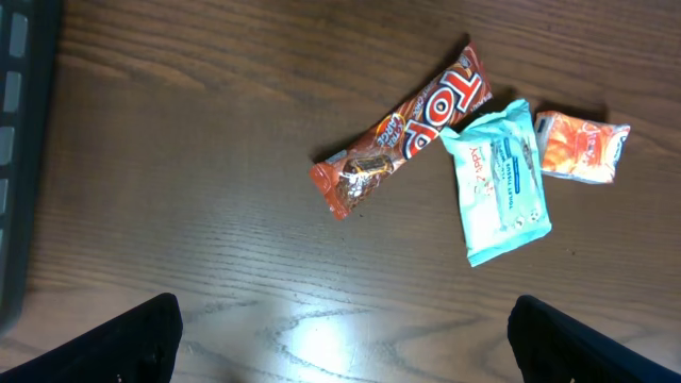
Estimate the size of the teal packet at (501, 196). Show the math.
True size ~ 12.1 cm
Edge pixels: (483, 116), (513, 249)
Apparent size = sqrt((513 - 483)**2 + (249 - 116)**2) = 136 px
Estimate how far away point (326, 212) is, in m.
0.309
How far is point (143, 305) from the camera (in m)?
0.083
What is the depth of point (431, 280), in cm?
32.8
